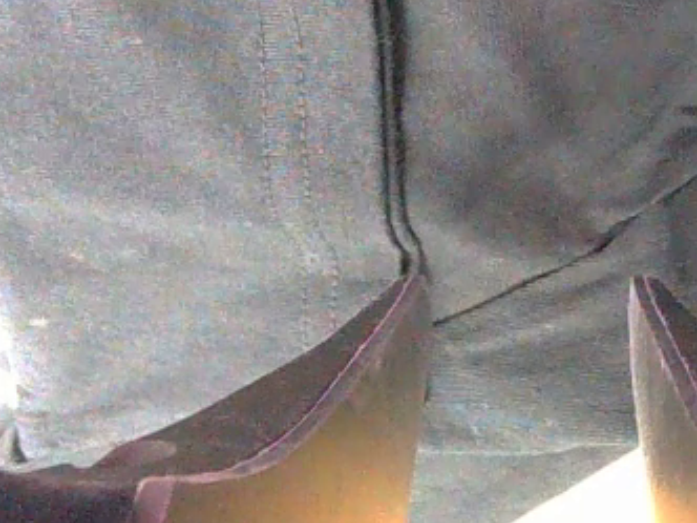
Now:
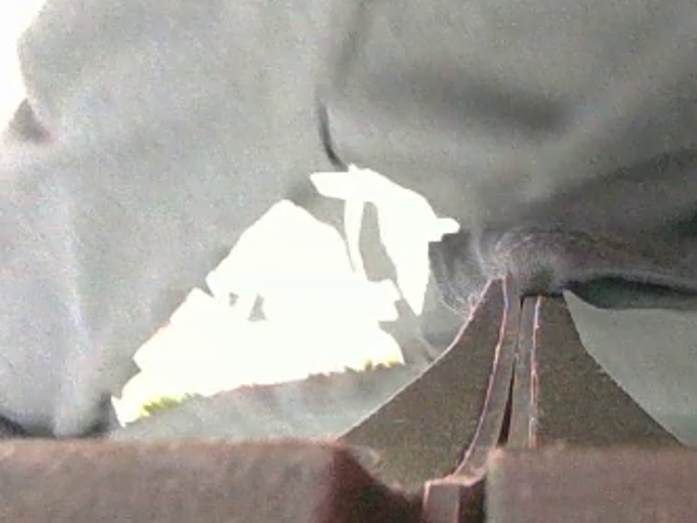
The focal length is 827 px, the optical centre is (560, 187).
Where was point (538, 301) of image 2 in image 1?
on the gripper
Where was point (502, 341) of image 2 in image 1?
on the gripper
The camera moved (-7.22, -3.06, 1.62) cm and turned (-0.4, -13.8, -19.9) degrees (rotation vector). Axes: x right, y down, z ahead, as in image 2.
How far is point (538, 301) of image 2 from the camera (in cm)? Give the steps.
In image 1: it moves with the camera, so can't triangulate
Depth ≈ 12.9 cm
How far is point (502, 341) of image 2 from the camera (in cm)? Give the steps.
In image 1: it moves with the camera, so can't triangulate
Depth ≈ 11.1 cm
